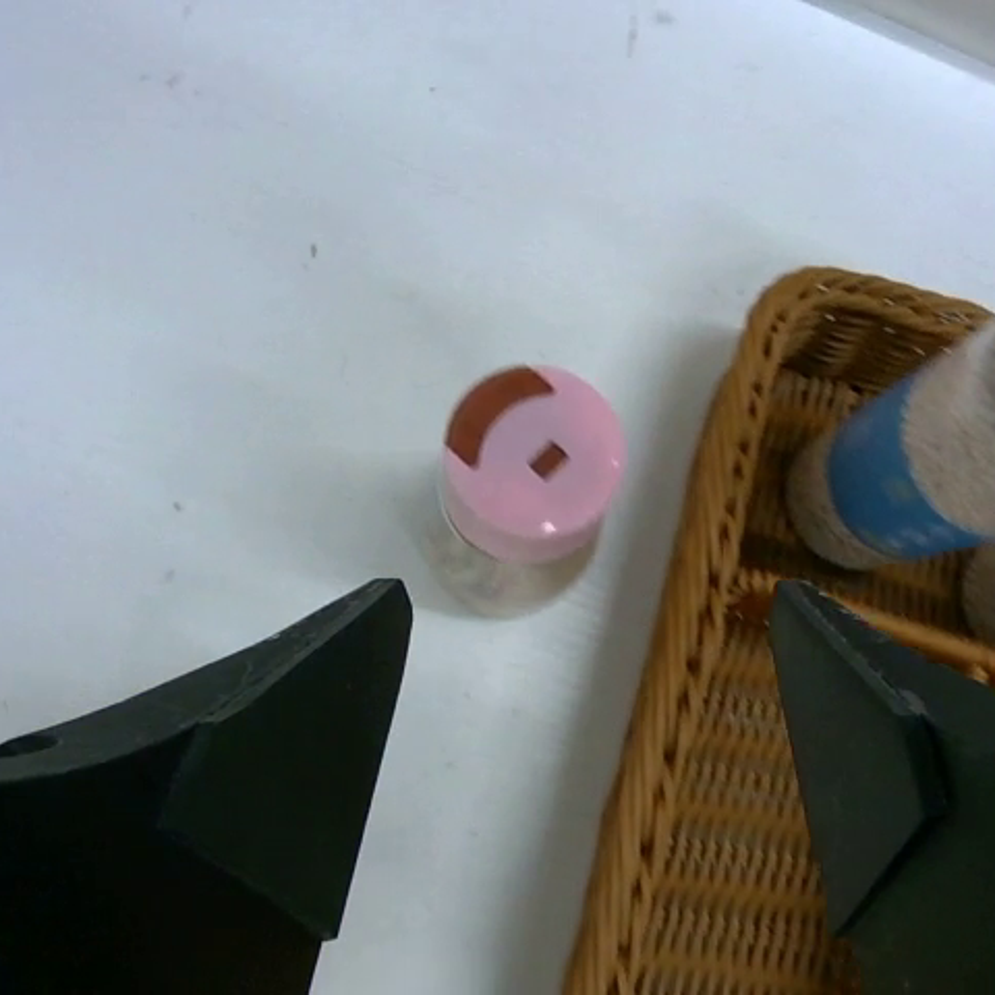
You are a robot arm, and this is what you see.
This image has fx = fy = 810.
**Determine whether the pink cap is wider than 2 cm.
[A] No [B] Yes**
B

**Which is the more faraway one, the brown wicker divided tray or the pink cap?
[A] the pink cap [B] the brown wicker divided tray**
B

